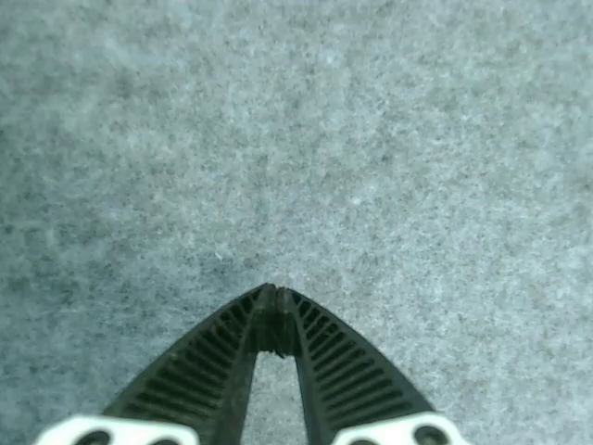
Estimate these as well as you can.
What's the distance from my viewpoint to point (498, 121)?
Answer:
about 0.151 m
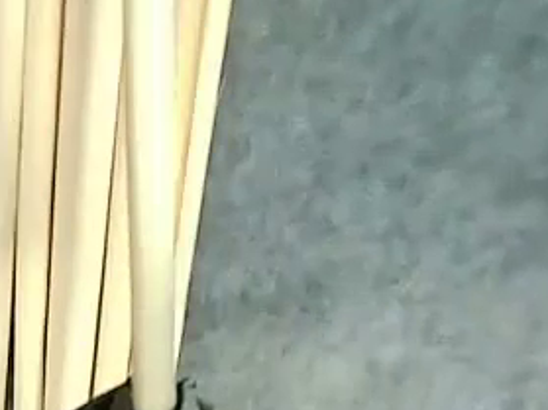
What's the distance from my viewpoint to point (268, 216)?
Answer:
about 0.148 m
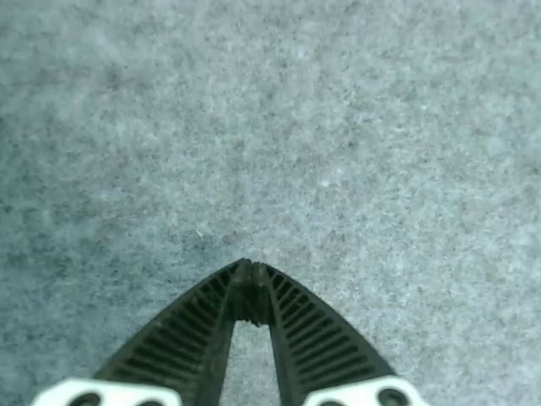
What's the distance from my viewpoint to point (105, 289)?
Answer:
about 0.132 m
